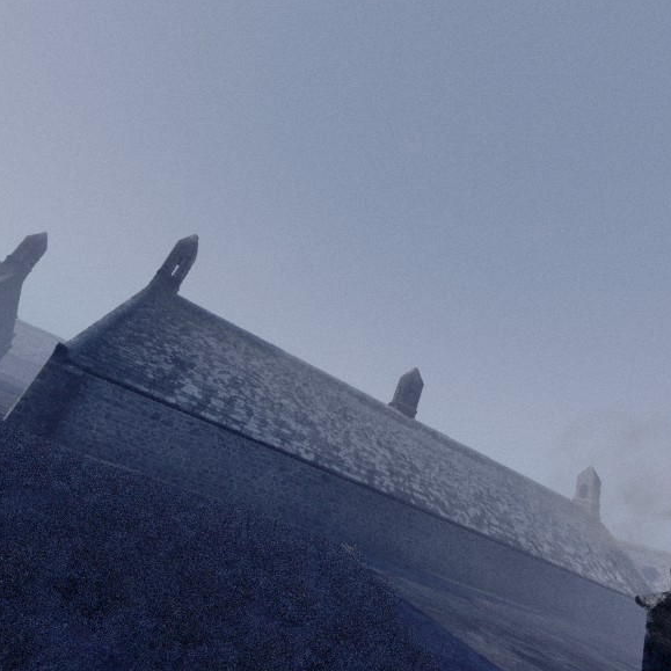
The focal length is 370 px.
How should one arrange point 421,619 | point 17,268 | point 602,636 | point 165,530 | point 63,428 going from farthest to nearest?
1. point 17,268
2. point 602,636
3. point 63,428
4. point 421,619
5. point 165,530

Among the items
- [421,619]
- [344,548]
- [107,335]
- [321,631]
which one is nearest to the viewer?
[321,631]

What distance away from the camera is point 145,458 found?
1529 cm

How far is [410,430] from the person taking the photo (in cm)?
2742

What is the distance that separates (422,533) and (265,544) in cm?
1437

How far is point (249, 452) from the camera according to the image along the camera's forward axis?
55.8 feet

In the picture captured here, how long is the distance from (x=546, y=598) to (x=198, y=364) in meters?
25.7

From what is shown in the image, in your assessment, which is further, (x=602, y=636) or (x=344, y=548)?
(x=602, y=636)

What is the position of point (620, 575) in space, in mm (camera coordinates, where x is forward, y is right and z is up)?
(27409, 22130, -18704)

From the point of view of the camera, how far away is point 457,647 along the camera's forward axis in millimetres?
7908

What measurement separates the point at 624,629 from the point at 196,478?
3158cm

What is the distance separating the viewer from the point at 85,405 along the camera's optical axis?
14.8 meters

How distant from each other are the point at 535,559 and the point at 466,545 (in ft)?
19.3

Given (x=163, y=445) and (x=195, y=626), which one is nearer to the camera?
(x=195, y=626)

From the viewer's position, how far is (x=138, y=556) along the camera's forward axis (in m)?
4.90

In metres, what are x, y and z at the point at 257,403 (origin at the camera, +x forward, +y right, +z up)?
(19.19, -3.98, -3.61)

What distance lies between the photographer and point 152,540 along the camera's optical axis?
567 centimetres

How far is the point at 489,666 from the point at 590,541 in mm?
29798

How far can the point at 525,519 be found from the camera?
84.6ft

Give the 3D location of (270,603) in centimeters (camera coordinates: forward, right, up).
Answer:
(574, -102, -424)

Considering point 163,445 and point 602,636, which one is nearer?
point 163,445

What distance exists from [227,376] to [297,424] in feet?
14.7

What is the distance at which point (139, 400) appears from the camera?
616 inches
